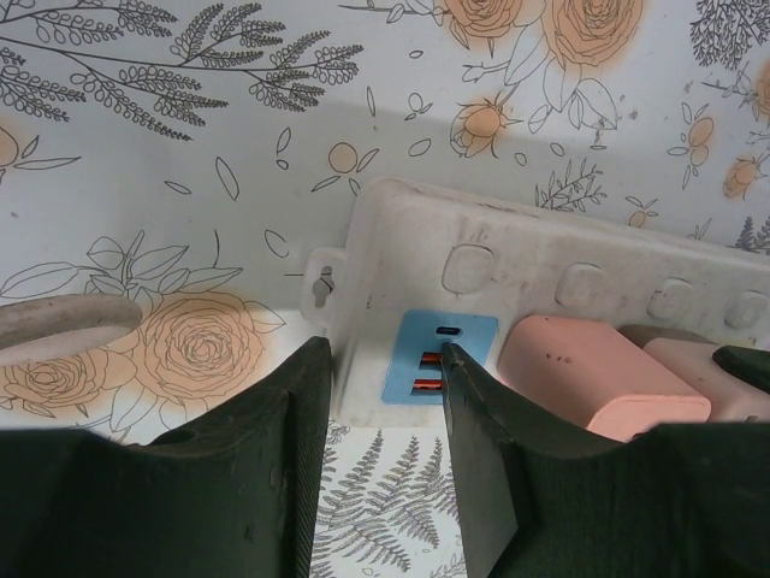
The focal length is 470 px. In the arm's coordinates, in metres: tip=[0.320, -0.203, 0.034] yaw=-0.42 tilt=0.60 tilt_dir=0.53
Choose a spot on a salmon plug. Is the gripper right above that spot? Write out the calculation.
Salmon plug: at (596, 375)
Spot straight below the gripper: (384, 349)
Gap right in the picture ≈ 0.046 m
Gap up in the picture ≈ 0.004 m
Picture right, in the arm's axes = (cos(yaw), sin(yaw)) = (cos(-0.42), sin(-0.42)) = (0.913, -0.408)
Picture up, in the arm's axes = (-sin(yaw), cos(yaw)) = (0.408, 0.913)
Move = gap right * picture right + gap up * picture up = 0.046 * (0.913, -0.408) + 0.004 * (0.408, 0.913) = (0.044, -0.015) m
Target = tip + move = (0.320, -0.203) + (0.044, -0.015) = (0.364, -0.218) m
Length of the move = sqrt(0.044^2 + (-0.015)^2) = 0.046 m
Lined up (within 0.02 m)? 0.046 >= 0.02, so no
